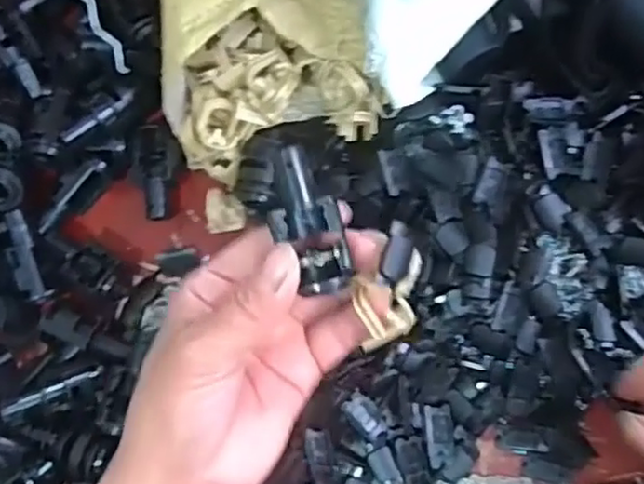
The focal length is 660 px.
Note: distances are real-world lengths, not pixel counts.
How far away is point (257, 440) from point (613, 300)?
180 millimetres

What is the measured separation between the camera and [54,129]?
352 millimetres

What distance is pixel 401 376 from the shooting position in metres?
0.331

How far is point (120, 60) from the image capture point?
0.348 m

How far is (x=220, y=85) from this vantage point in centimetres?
34.9

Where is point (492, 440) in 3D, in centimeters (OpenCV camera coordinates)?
(8.5, 9.9, 33.2)

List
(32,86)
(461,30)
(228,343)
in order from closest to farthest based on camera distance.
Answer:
(228,343)
(461,30)
(32,86)

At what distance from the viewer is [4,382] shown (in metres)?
0.355

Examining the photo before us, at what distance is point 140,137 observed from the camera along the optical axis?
1.219 feet

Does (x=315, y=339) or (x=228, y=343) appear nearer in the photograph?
(x=228, y=343)

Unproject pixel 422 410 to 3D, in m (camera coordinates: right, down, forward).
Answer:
(0.049, 0.083, 0.326)

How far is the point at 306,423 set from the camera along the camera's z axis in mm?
337

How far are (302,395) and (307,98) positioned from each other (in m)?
0.167

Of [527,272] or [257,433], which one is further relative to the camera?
[527,272]

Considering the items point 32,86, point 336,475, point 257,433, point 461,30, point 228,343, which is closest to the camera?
point 228,343

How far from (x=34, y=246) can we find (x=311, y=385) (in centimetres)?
19.4

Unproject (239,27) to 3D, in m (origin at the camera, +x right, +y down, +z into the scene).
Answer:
(-0.043, -0.113, 0.348)

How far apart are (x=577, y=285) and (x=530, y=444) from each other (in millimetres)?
81

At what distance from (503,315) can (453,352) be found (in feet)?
0.105

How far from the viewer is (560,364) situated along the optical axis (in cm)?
32.0

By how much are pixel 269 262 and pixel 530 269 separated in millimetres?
148

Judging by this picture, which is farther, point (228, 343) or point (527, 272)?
point (527, 272)

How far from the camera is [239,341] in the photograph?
23.1 cm
